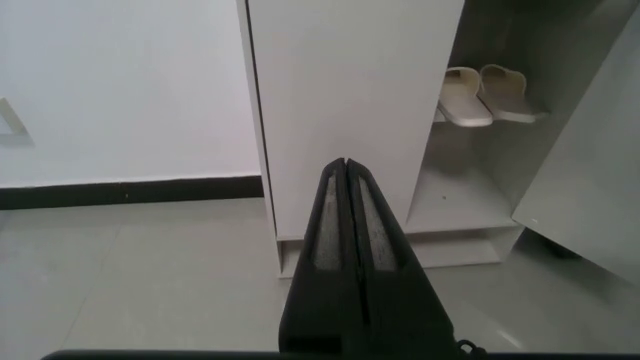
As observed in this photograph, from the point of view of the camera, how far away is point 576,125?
526 mm

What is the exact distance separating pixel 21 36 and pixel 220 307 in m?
0.661

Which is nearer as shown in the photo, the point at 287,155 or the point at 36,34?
the point at 287,155

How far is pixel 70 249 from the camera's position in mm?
802

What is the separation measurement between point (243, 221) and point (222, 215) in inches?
2.47

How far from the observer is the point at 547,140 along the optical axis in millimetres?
587

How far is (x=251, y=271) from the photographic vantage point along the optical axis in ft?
2.501

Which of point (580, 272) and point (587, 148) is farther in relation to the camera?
point (580, 272)

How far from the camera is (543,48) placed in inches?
23.47

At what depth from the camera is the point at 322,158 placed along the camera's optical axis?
50.6cm

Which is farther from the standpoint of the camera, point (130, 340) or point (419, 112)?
point (130, 340)

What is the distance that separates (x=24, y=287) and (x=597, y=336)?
1.241 m

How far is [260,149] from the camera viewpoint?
47.2cm

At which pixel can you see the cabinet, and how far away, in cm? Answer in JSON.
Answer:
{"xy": [350, 90], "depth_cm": 44.0}

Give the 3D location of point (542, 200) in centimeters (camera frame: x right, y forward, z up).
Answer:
(42.6, 61.8, -3.4)

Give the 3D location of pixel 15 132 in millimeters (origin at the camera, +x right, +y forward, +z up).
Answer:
(-688, 737, 114)

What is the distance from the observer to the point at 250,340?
653 mm

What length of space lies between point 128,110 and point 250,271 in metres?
0.462
